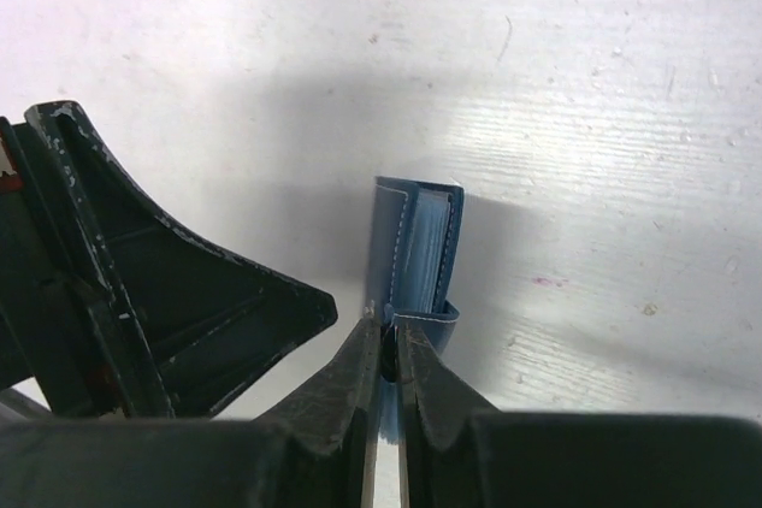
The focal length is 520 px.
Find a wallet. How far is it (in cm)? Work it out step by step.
Location: (418, 207)
Edges: (369, 262), (453, 266)
Span in pixels = sqrt((453 - 369)^2 + (266 - 262)^2) = 84 px
True span: about 2.4 cm
Distance = focal length * true span / span in pixels = 520 * 2.4 / 84 = 14.9 cm
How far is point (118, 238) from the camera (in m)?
0.150
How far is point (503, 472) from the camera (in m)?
0.034
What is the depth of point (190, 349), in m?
0.167
